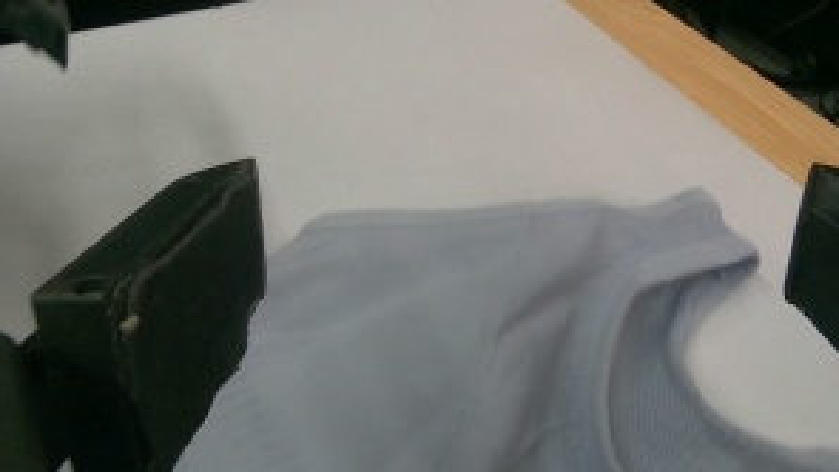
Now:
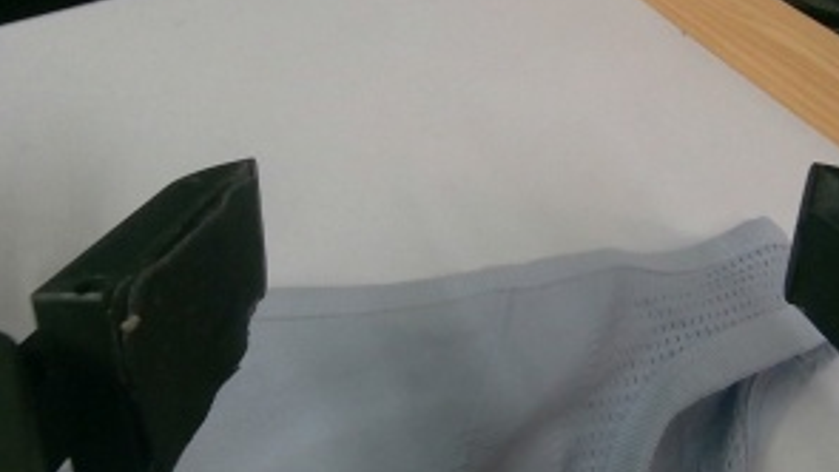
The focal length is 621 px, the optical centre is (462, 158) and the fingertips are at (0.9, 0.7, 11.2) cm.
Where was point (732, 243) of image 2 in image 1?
[677, 202]
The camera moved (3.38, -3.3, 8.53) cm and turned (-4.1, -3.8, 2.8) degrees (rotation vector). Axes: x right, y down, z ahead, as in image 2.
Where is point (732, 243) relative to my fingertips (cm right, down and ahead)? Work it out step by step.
Match in image 1: (677, 202)
Lens distortion: small
Corrected for the turn = (677, 202) rotated by (4.1, 3.8, -2.8) degrees = (725, 146)
Shift in y = 146 - 243 = -97 px
Pixels from centre = 146 - 158 = -12 px
Depth = (focal length * move down - pixels from centre * move ahead) / shift = (621 * (-3.3) - (-12) * 8.53) / (-97) = (-2049.3 - (-102.36)) / (-97) = -1946.94 / (-97) = 20.1 cm
Right of the camera = (x - centre x) * depth / focal length = (732 - 462) * 20.1 / 621 = 8.7 cm
Down from the camera = (y - centre y) * depth / focal length = (243 - 158) * 20.1 / 621 = 2.8 cm
Offset = (right, down, depth) - fingertips = (8.7, 2.8, 20.1) - (0.9, 0.7, 11.2) = (7.8, 2.1, 8.9) cm
Between the fingers? no
